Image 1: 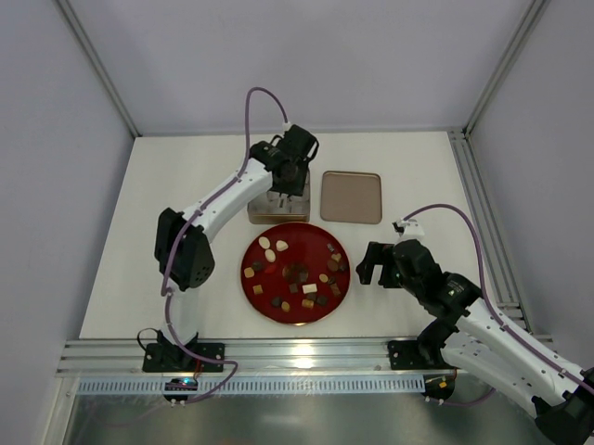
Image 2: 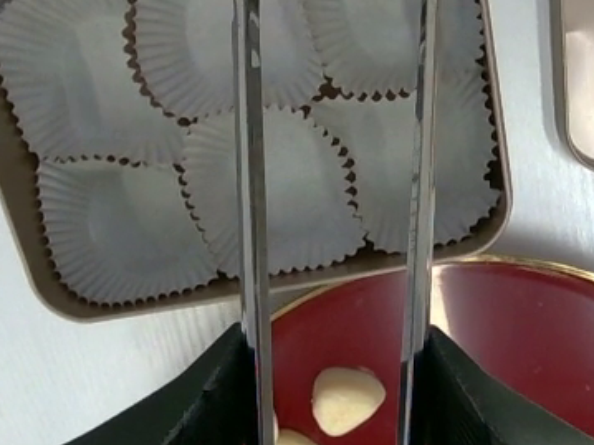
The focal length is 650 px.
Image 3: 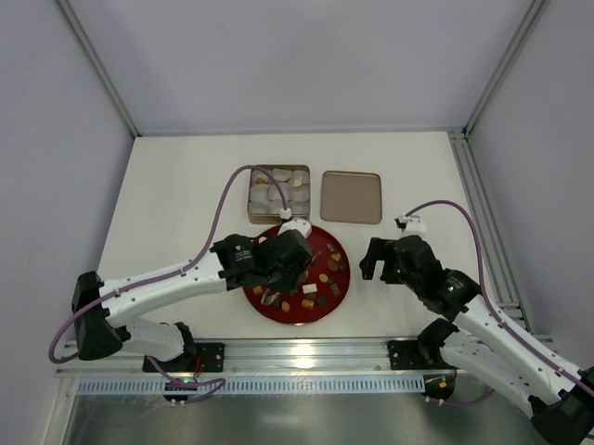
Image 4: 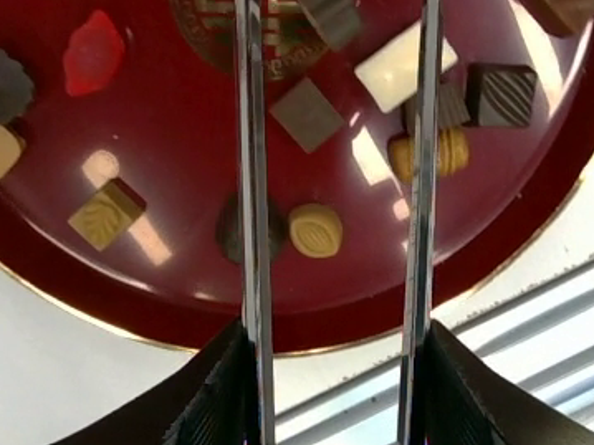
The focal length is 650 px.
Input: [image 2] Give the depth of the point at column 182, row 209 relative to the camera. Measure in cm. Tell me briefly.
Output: Close to 29.6 centimeters.
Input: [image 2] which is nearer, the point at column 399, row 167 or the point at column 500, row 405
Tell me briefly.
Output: The point at column 500, row 405 is closer.
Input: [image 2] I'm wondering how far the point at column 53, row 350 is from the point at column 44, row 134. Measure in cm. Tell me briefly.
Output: Somewhere around 11.0 centimeters.
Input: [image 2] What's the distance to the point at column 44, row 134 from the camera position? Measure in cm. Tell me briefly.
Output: About 27.6 centimeters from the camera.
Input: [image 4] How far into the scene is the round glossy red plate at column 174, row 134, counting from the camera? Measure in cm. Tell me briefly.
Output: I'd estimate 27.9 centimeters.
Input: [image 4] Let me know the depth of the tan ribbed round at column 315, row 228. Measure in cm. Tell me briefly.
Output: About 27.6 centimeters.
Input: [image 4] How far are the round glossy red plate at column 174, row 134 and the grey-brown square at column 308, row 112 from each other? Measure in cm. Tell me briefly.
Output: About 6.0 centimeters, straight-line.
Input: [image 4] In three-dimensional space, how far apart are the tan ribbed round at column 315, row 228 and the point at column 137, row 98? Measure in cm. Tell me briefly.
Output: That's roughly 9.0 centimeters.
